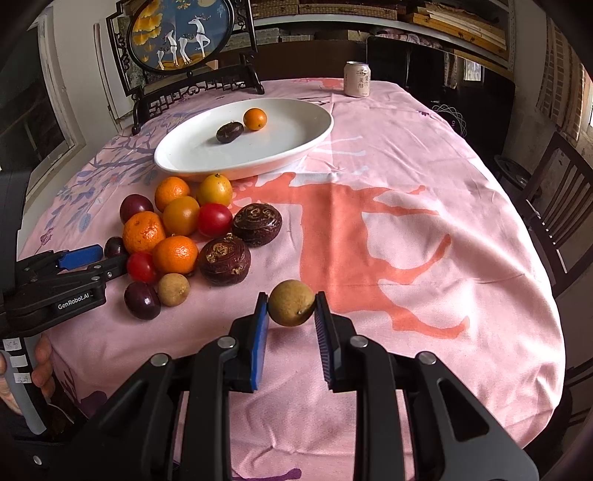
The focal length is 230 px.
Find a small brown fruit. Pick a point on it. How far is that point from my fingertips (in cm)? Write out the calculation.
Where the fingertips would meet: pixel (295, 304), depth ≈ 12.9 cm
Small brown fruit: pixel (291, 303), depth ≈ 10.8 cm
Forward = object depth − fingertip depth = 10.8 − 12.9 = -2.1 cm
Right of the fingertips ≈ -0.2 cm
Down from the fingertips ≈ -0.7 cm
Straight-line distance = √(forward² + right² + down²) = √((-2.1)² + (-0.2)² + (-0.7)²) = 2.2 cm
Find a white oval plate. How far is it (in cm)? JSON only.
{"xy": [190, 152], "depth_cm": 29.9}
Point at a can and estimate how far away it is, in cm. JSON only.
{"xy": [357, 74], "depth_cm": 40.8}
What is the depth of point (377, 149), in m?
0.27
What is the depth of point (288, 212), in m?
0.21
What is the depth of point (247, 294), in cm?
15.9
